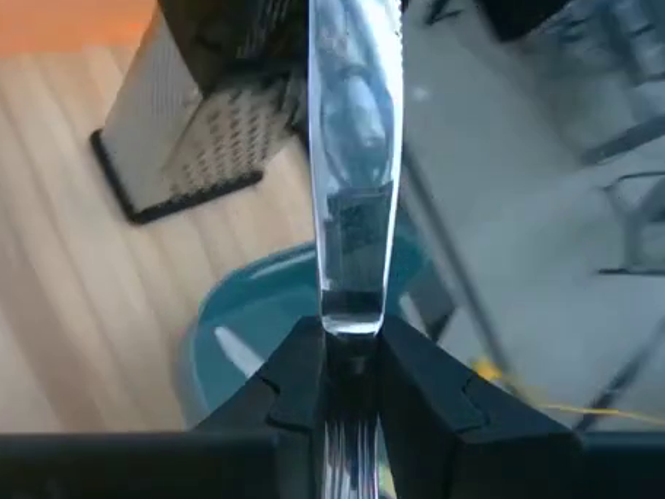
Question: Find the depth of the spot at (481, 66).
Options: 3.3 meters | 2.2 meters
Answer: 2.2 meters

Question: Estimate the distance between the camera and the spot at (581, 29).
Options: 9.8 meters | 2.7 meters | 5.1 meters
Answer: 2.7 meters

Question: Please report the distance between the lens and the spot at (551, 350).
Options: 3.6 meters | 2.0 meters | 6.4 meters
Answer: 2.0 meters

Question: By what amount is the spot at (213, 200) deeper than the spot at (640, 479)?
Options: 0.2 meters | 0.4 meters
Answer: 0.4 meters

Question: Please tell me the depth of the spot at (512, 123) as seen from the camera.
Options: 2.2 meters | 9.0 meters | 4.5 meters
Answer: 2.2 meters

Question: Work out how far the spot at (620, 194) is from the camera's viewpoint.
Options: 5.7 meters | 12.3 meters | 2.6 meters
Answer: 2.6 meters

